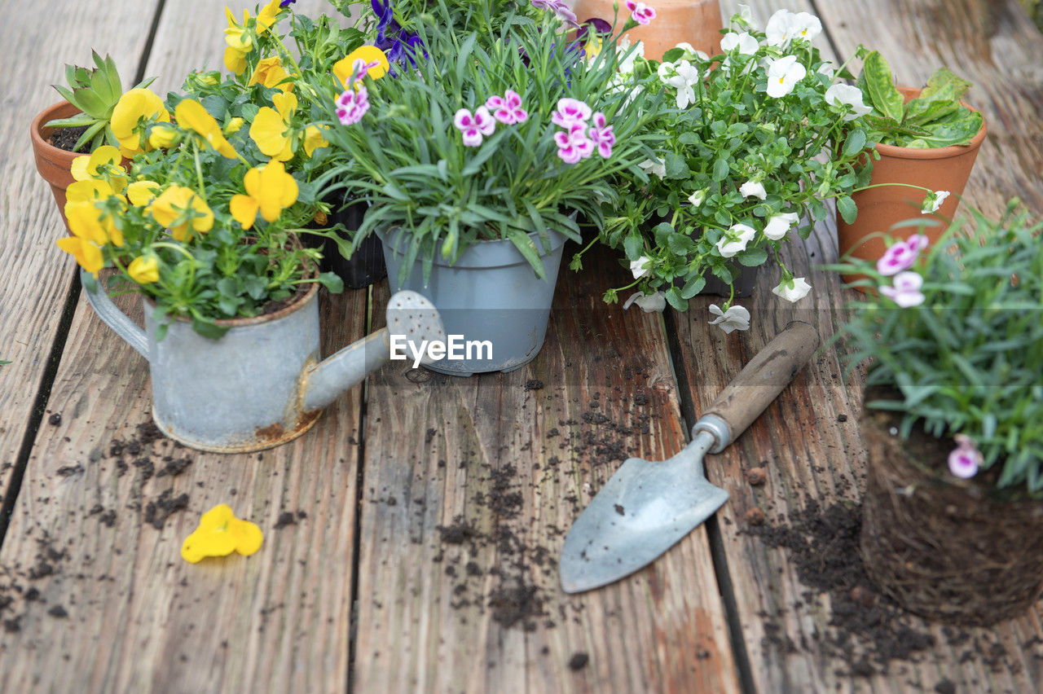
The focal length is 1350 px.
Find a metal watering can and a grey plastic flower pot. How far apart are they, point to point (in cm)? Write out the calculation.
Metal watering can: pixel (257, 368), depth ≈ 84.9 cm
Grey plastic flower pot: pixel (484, 301), depth ≈ 90.8 cm
Gap across the image ≈ 14.8 cm
Depth gap = 90.8 − 84.9 = 5.9 cm
Distance = √(gap across the image² + depth gap²) = √(14.8² + 5.9²) = 15.9 cm
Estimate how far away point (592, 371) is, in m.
0.961
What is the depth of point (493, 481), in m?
0.870
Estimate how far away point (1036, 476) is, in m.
0.719
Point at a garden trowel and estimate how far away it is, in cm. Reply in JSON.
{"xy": [677, 480], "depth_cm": 86.1}
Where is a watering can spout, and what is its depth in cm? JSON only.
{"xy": [372, 349], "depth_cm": 86.2}
